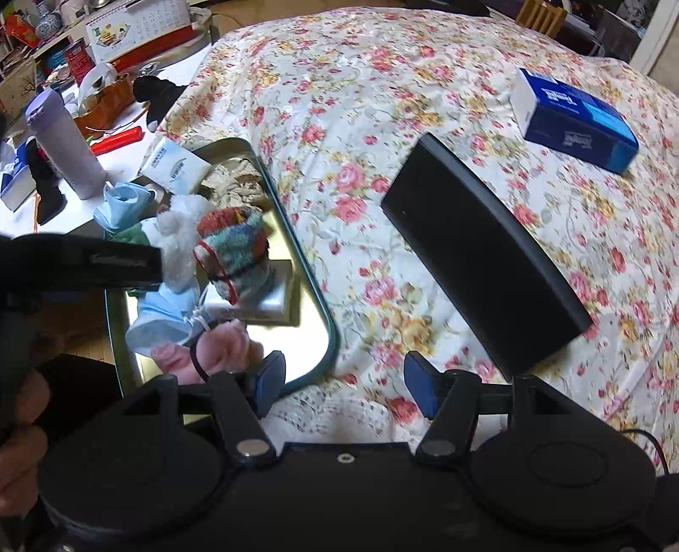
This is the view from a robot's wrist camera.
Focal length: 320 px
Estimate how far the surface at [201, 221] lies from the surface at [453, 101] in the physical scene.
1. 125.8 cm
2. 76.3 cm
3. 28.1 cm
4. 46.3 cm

3.

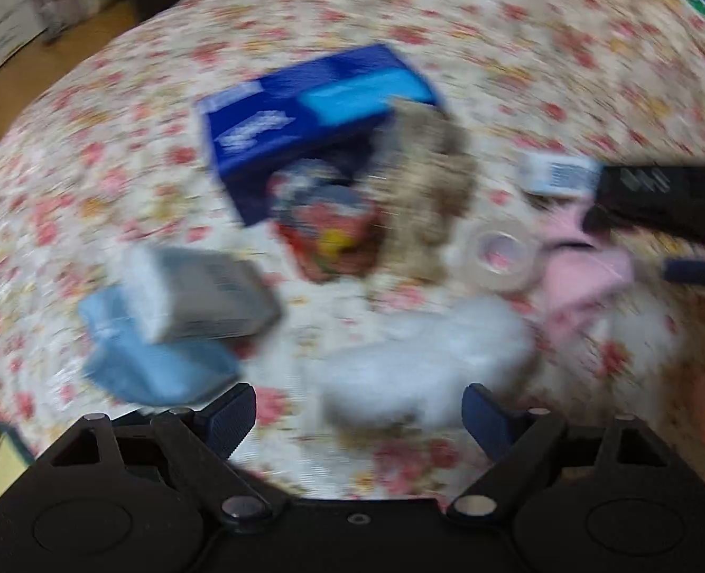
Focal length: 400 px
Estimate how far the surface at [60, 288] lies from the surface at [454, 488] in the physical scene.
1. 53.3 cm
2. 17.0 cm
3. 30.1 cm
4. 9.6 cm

3.

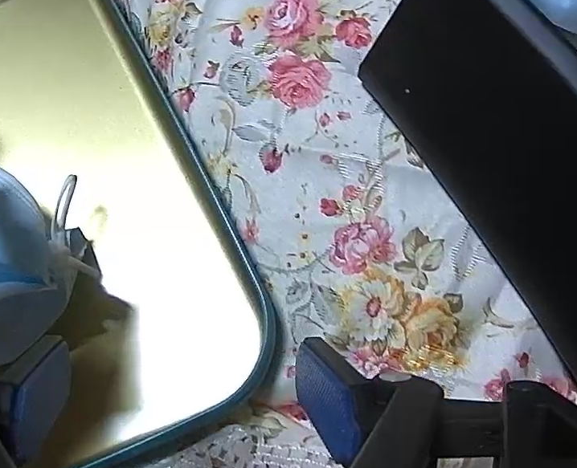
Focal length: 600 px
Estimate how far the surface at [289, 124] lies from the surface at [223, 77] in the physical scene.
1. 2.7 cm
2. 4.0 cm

2.

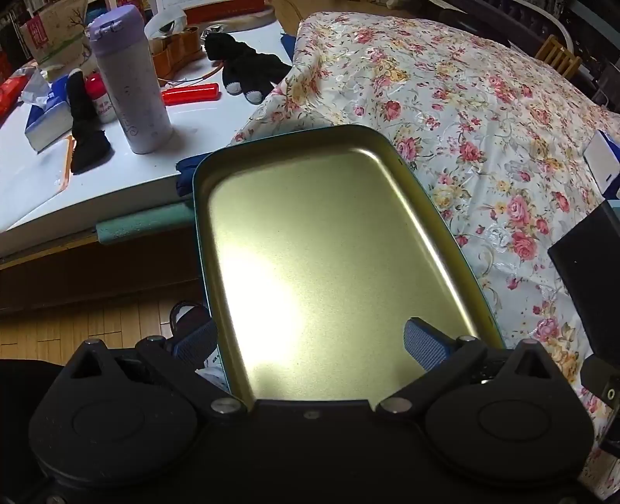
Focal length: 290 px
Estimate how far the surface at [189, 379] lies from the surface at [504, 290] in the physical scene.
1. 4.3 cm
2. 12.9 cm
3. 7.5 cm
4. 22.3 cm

4.

